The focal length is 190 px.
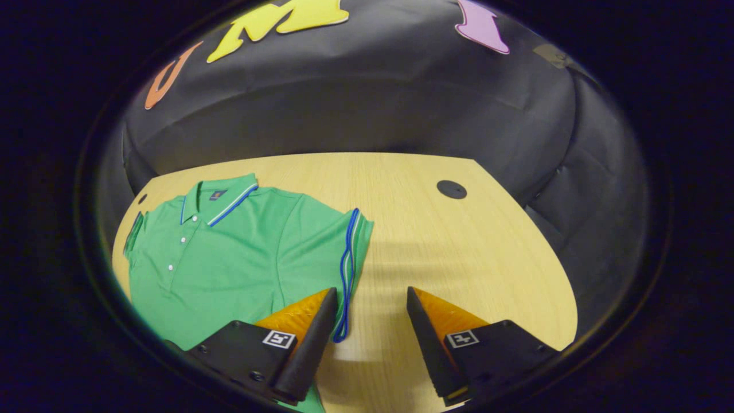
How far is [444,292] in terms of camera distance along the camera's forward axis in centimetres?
14.6

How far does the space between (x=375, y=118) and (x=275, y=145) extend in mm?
225

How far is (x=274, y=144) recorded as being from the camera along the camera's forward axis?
33.9cm

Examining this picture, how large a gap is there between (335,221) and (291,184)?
121mm

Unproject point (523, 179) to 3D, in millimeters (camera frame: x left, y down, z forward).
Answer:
(-477, -115, 408)

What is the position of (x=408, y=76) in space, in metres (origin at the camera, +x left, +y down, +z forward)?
(-0.074, -0.286, 0.243)

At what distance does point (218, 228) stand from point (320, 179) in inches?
7.13

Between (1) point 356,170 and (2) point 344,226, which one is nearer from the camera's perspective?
(2) point 344,226

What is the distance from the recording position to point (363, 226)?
208mm

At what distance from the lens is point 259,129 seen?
0.990ft

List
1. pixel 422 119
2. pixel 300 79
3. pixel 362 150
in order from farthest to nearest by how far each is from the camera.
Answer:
pixel 362 150, pixel 422 119, pixel 300 79

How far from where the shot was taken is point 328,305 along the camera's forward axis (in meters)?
0.112

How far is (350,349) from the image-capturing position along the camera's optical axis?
0.103 meters

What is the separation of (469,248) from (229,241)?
0.283 meters

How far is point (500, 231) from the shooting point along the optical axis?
210 millimetres

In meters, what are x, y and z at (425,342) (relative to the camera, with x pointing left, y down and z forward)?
(-0.032, 0.083, 0.074)

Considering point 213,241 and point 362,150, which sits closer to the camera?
point 213,241

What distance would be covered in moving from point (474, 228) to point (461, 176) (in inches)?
6.04

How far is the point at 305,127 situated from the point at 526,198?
697 millimetres

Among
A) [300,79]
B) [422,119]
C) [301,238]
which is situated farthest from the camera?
[422,119]

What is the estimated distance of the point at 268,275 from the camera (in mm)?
146

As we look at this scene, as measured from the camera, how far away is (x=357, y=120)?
321 millimetres

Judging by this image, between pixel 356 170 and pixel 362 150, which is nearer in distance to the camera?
pixel 356 170
